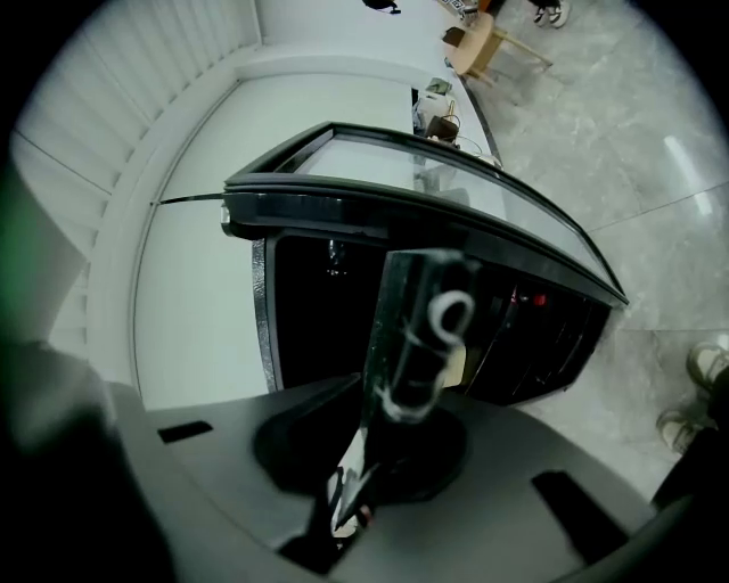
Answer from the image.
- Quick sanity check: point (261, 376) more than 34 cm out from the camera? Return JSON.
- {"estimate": true}
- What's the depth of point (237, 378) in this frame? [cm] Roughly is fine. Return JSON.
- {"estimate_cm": 76}
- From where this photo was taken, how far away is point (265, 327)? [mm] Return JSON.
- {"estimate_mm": 227}
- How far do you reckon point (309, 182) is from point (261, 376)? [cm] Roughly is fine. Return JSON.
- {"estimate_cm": 99}
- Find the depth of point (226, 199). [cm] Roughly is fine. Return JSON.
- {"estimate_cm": 12}
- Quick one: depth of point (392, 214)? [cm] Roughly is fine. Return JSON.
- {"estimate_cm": 14}
